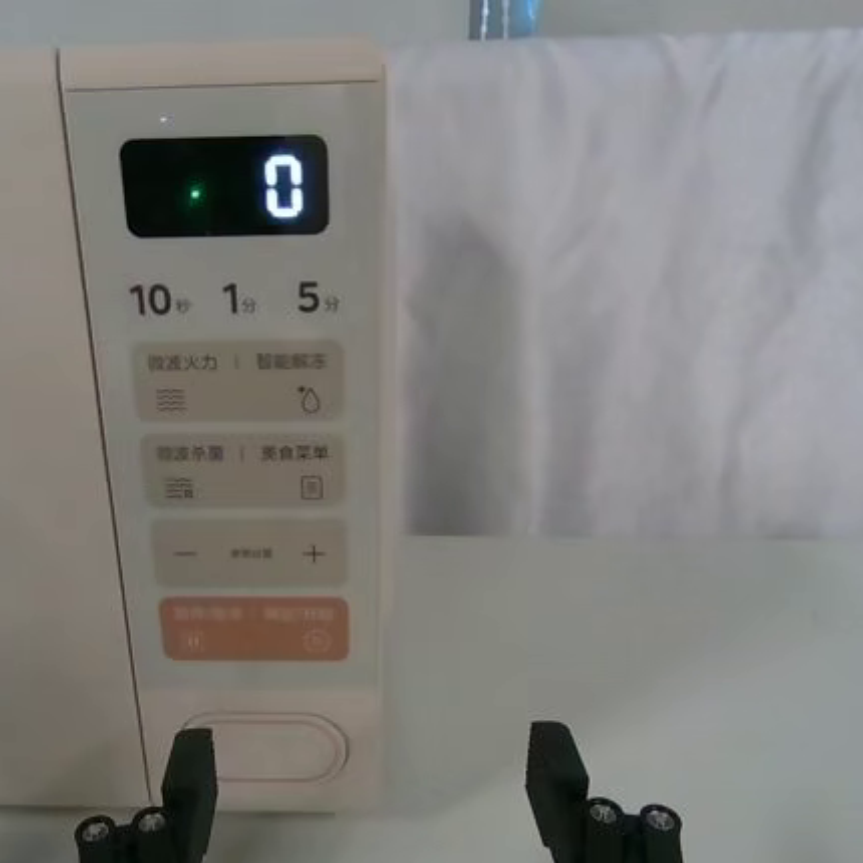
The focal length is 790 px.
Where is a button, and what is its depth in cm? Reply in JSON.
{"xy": [273, 749], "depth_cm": 26.2}
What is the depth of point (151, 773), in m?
0.268
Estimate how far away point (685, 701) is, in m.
0.352
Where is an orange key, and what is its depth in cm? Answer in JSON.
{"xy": [255, 631], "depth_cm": 24.6}
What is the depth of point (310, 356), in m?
0.214
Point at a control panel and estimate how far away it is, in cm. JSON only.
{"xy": [235, 402], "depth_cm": 21.9}
